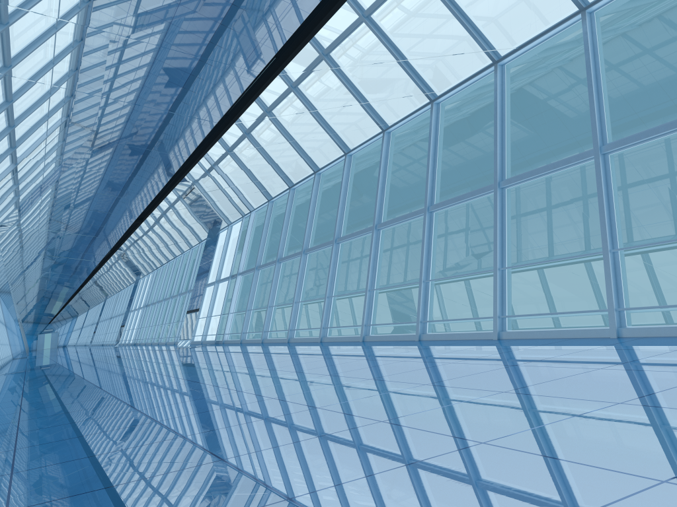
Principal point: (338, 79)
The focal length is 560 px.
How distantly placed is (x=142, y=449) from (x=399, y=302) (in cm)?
3611

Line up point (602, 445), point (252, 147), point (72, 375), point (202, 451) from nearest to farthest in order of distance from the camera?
point (602, 445), point (202, 451), point (252, 147), point (72, 375)

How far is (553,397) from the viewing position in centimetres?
355

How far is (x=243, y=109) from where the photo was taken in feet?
27.8

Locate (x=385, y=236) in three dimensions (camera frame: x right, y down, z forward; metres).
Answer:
(3.25, 10.98, 39.01)

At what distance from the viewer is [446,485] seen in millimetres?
2175

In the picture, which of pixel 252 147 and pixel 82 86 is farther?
pixel 252 147

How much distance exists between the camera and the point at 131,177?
11.8 meters

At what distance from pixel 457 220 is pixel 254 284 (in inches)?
1119

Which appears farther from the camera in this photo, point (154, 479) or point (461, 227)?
point (461, 227)

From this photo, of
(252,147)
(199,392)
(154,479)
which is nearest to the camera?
(154,479)

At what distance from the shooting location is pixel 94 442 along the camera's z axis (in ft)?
13.1

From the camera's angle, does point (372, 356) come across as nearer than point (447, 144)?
Yes

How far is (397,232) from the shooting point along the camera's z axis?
131ft

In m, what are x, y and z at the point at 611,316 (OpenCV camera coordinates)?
(3.15, 2.75, 6.47)

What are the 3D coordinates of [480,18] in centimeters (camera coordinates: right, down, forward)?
(192, -82, 754)

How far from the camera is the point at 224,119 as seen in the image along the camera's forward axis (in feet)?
29.4

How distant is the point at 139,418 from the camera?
484cm

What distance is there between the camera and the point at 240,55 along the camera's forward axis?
22.2 ft

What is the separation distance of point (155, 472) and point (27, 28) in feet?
16.9

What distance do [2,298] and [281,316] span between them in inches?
729

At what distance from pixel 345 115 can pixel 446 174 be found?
36878mm

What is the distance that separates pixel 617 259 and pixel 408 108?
220 inches
